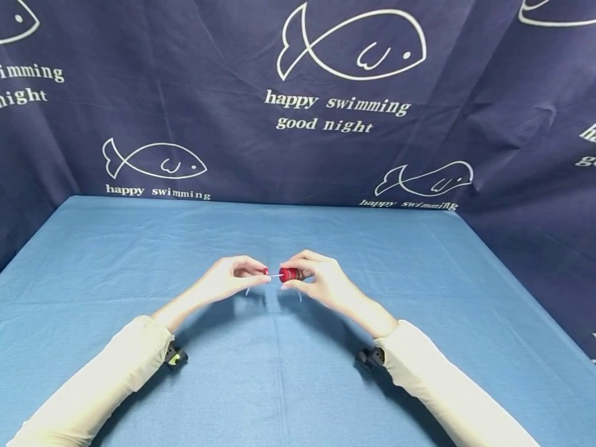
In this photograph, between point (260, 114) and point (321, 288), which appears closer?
point (321, 288)

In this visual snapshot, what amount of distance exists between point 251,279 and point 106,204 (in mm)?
471

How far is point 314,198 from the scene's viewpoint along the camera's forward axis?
736 mm

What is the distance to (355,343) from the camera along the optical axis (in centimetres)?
48.2

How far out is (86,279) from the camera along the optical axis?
48.3 centimetres

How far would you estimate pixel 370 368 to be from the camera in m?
0.417

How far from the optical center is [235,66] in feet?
1.560

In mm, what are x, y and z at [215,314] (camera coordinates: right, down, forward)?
(-138, 170, 476)

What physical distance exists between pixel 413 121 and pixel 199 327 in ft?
1.831

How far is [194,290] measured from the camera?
38.8 cm

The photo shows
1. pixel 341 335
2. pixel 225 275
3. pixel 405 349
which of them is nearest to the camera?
pixel 405 349

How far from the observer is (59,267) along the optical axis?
19.47 inches

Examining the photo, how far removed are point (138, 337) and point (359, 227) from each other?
539mm

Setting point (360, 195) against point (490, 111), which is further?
point (360, 195)

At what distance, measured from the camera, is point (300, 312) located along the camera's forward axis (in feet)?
1.666

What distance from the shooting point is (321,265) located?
425 millimetres

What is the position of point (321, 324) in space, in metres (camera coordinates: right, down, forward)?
(0.038, 0.187, 0.497)

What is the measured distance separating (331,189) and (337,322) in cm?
34.6

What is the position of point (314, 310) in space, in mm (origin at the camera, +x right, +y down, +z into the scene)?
(28, 167, 515)

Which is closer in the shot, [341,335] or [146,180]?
[341,335]

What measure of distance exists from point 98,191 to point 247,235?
0.403 meters

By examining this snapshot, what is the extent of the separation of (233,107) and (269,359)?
479mm

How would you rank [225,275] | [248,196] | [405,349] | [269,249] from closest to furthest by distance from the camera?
[405,349], [225,275], [269,249], [248,196]
